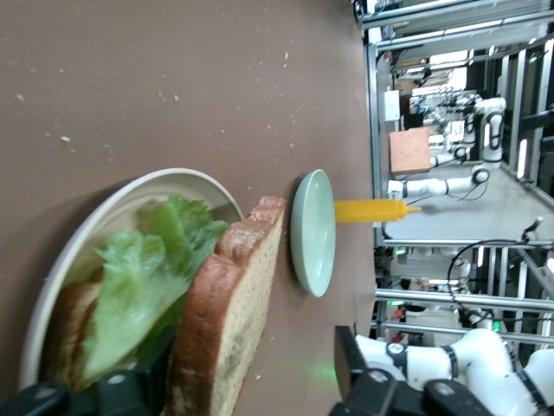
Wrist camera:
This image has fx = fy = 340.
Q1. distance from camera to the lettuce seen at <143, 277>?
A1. ~6.5 in

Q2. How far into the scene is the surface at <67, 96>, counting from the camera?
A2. ~6.7 in

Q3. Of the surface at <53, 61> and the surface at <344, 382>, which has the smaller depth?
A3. the surface at <344, 382>

